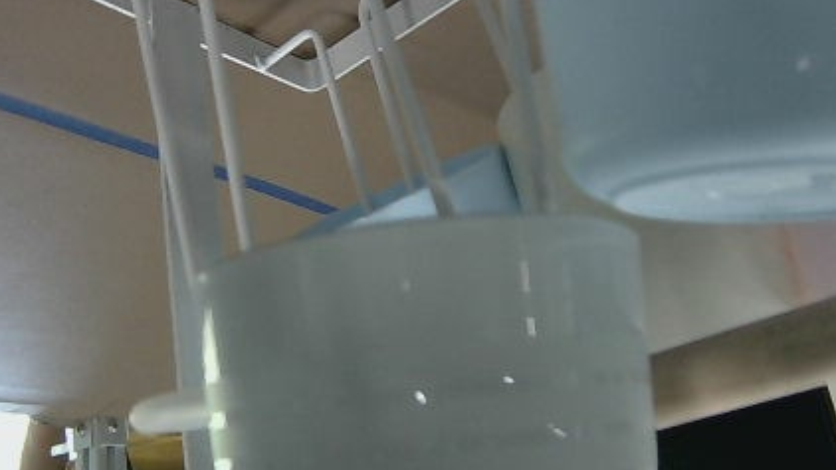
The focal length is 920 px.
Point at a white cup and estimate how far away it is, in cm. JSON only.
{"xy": [432, 417], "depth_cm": 10.7}
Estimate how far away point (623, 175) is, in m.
0.111
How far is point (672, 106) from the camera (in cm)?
10.1
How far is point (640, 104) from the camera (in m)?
0.104
